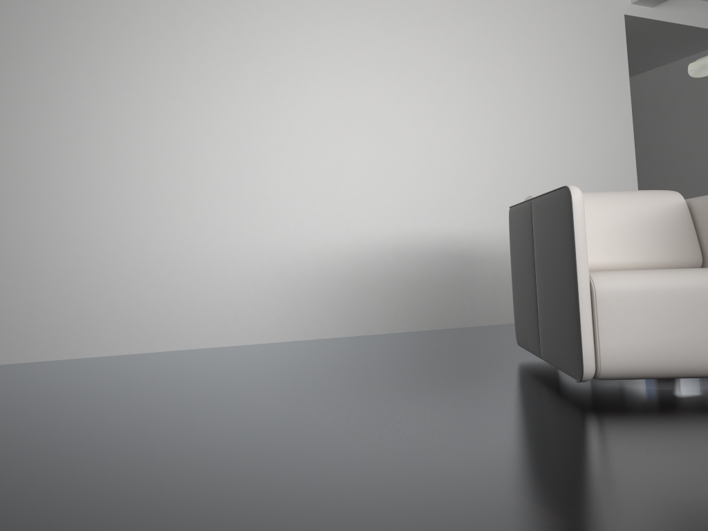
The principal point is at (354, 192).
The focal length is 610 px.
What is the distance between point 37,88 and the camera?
305cm

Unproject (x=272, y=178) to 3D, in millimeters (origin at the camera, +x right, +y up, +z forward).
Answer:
(-466, 78, 3462)

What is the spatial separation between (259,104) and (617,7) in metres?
2.97

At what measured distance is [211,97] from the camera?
3383mm

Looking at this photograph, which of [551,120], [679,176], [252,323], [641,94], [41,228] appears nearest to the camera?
[41,228]

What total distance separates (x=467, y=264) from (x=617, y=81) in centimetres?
193

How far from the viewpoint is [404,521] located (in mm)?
1029

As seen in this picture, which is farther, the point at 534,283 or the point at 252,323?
the point at 252,323

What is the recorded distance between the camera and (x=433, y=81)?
3.96 metres

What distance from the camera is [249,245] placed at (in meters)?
3.37

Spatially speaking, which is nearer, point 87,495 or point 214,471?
point 87,495

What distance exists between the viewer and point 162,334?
10.3 ft

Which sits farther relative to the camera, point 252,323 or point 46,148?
point 252,323

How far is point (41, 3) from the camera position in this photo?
122 inches

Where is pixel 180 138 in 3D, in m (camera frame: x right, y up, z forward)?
(-0.94, 0.29, 3.29)

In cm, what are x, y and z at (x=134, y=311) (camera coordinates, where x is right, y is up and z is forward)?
(-112, -61, 310)

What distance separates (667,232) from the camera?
8.04 ft

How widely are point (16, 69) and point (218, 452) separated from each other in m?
2.42

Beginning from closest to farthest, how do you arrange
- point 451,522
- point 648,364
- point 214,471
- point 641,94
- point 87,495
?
point 451,522 → point 87,495 → point 214,471 → point 648,364 → point 641,94

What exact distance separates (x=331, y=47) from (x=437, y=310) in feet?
5.71

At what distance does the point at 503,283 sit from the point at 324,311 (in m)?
1.25

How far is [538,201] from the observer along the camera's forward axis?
224cm

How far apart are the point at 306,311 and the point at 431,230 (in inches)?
37.2
